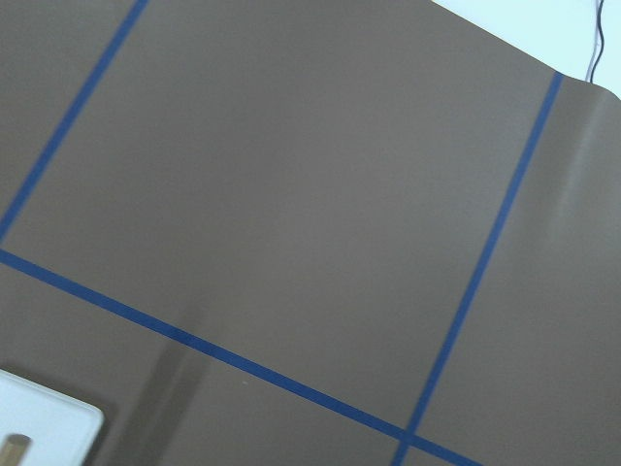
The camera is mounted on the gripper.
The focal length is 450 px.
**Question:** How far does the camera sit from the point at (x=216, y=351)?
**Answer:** 0.392 m

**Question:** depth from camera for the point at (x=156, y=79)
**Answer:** 0.407 m

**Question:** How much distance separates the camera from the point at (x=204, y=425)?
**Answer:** 0.385 m

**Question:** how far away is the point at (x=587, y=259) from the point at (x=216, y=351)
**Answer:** 0.377 m

